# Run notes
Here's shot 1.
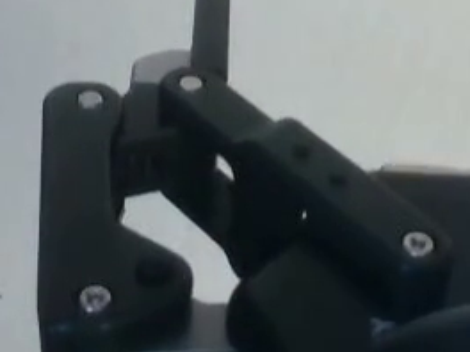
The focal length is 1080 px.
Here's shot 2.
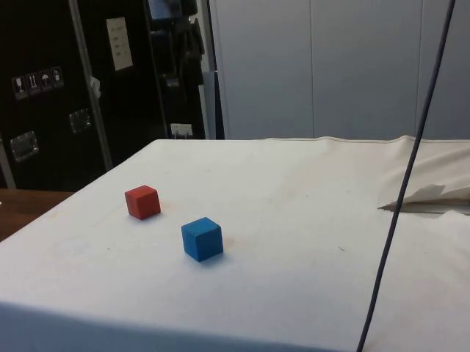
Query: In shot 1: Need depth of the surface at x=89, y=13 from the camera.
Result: roughly 0.566 metres
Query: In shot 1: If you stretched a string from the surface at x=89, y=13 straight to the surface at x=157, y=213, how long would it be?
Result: roughly 0.153 metres
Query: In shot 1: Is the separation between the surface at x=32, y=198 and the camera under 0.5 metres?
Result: no
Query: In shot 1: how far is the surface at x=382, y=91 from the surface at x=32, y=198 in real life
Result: roughly 0.220 metres
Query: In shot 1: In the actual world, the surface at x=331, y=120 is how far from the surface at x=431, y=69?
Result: roughly 0.064 metres
